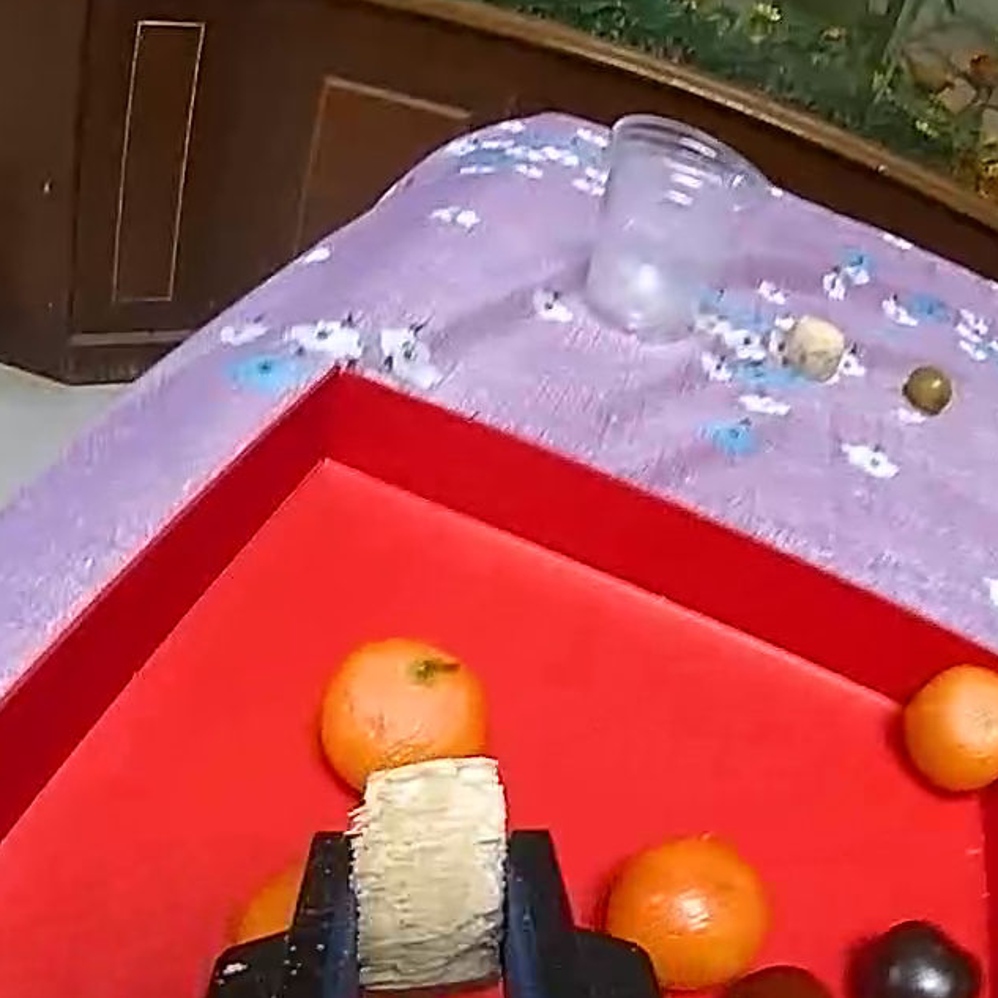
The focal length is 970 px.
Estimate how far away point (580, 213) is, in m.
0.50
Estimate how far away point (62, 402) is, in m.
1.53
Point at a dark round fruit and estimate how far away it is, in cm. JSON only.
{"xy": [912, 978], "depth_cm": 18.2}
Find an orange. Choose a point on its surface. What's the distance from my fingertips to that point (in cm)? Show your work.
Where the fingertips would meet: at (430, 858), depth ≈ 13.1 cm
Orange: at (396, 708), depth ≈ 19.6 cm
Forward = object depth - fingertip depth = 19.6 - 13.1 = 6.5 cm
Right of the fingertips ≈ -0.7 cm
Down from the fingertips ≈ -1.4 cm
Straight-line distance = sqrt(forward^2 + right^2 + down^2) = sqrt(6.5^2 + (-0.7)^2 + (-1.4)^2) = 6.7 cm
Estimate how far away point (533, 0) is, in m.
1.17
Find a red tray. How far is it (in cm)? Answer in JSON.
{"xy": [675, 672], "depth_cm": 26.2}
